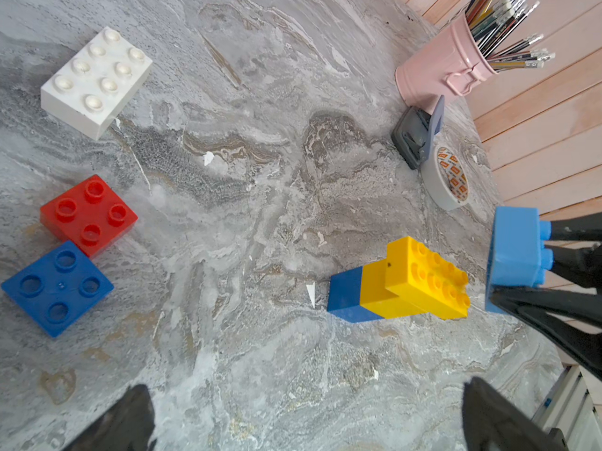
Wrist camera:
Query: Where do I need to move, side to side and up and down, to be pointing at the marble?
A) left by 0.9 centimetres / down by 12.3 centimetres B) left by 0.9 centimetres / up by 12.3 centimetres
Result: A
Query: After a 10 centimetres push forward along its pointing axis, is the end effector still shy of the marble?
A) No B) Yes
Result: A
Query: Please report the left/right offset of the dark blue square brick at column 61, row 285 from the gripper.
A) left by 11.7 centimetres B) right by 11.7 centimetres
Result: A
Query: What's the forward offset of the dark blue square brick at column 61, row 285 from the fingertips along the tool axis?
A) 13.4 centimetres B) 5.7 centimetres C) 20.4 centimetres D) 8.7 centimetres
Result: B
